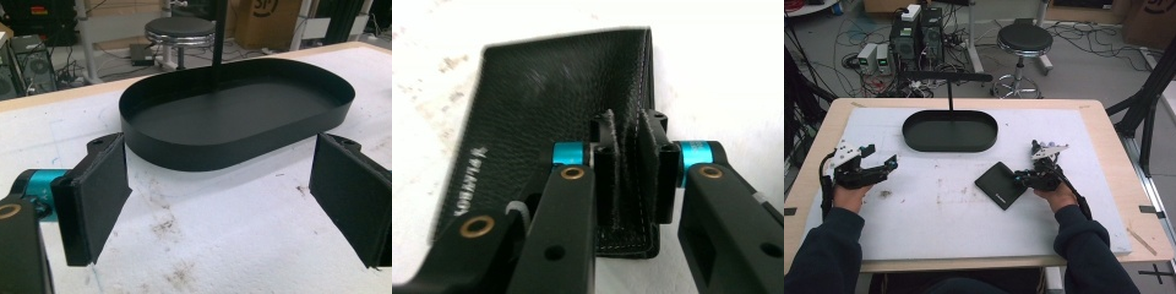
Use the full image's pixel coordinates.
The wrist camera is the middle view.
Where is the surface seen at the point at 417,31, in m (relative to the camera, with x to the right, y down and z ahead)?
(-0.129, -0.088, 0.209)

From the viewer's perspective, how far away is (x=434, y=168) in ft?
0.487

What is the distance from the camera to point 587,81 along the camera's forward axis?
0.124m

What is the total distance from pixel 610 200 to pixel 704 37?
11.7 centimetres

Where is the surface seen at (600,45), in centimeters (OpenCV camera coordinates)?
(0.7, -5.1, 13.2)

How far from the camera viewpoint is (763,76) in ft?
0.423

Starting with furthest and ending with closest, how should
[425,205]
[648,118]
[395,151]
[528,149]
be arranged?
[395,151], [425,205], [528,149], [648,118]

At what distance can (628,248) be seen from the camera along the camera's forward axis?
0.305ft

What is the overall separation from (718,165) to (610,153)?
33mm

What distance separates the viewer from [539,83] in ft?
0.437

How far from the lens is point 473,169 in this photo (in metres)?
0.121

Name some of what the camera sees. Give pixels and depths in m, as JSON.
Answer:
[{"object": "wallet", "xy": [547, 115], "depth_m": 0.123}]

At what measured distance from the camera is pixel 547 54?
0.460 feet

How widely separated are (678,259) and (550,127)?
0.077m

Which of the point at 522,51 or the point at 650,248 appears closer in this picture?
the point at 650,248

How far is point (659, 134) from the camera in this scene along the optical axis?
87mm

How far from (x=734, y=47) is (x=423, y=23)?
8.74 inches
